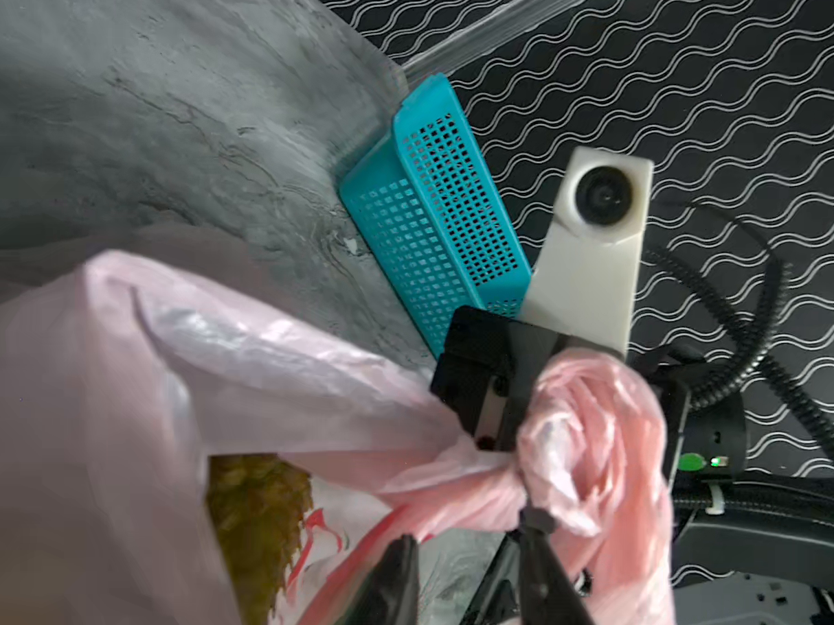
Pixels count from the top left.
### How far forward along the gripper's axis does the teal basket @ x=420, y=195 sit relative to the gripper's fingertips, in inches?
15 in.

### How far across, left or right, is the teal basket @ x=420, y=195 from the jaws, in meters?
Left 0.05 m.

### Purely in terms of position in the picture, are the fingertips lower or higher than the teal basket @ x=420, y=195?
Lower.

